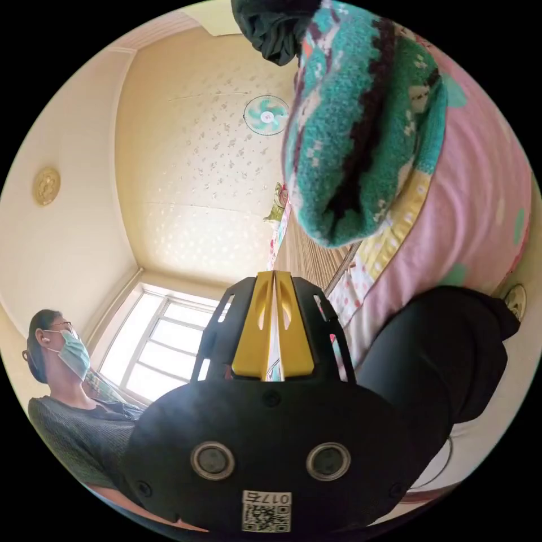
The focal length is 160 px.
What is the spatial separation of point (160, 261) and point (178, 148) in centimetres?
172.5

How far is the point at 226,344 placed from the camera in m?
0.07

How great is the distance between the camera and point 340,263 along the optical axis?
214mm

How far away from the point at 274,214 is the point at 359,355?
1.37 m

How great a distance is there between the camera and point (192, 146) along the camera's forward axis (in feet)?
3.78

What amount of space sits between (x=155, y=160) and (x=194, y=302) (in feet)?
6.75

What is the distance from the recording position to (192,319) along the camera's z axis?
2163 mm

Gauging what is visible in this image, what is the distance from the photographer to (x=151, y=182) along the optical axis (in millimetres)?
1388

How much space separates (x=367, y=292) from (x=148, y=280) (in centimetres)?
303.4

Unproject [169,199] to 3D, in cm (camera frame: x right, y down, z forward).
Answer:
(-121.4, -91.7, 154.0)

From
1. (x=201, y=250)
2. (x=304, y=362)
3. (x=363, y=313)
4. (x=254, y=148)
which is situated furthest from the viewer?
(x=201, y=250)

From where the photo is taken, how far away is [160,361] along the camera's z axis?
1575 millimetres

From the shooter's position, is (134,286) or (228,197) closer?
(228,197)

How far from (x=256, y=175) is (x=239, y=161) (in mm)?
225

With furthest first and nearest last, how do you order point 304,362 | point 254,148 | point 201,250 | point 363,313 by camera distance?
point 201,250 → point 254,148 → point 363,313 → point 304,362

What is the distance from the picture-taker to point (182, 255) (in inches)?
82.16

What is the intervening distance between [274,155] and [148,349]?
2755mm

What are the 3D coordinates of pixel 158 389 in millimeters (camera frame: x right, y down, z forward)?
(-1326, 1355, 1300)

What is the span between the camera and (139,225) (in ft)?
5.86

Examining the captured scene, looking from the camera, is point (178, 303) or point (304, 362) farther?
point (178, 303)

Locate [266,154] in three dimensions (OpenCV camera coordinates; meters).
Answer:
(-0.031, -1.126, 1.220)

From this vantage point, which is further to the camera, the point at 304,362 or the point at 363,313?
the point at 363,313

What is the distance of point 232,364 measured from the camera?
0.06 m
